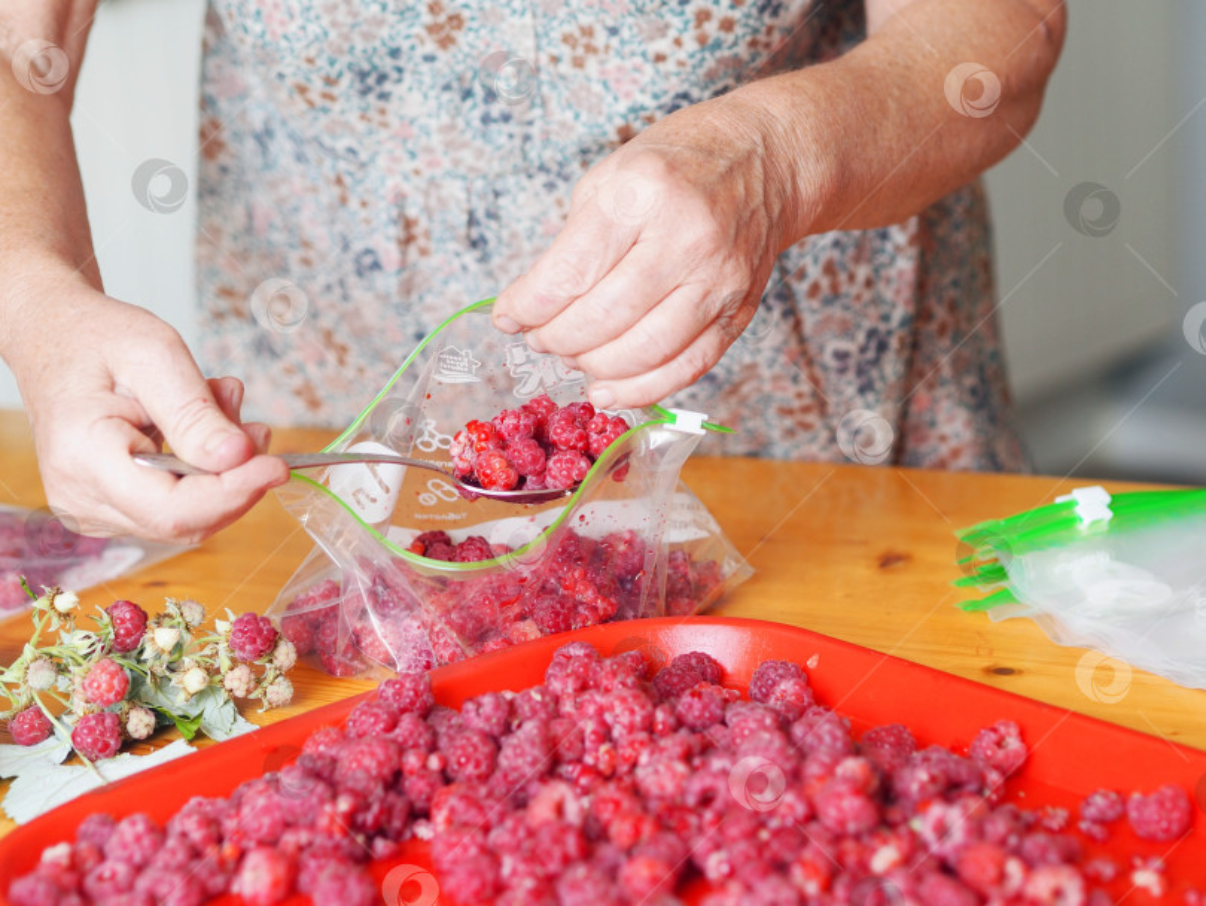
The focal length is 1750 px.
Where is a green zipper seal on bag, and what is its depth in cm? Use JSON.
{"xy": [550, 529], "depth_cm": 68.6}
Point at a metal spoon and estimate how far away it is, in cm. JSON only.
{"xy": [343, 459], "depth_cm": 68.5}
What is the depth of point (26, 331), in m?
0.721
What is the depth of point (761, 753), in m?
0.612
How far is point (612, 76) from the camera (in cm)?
89.8
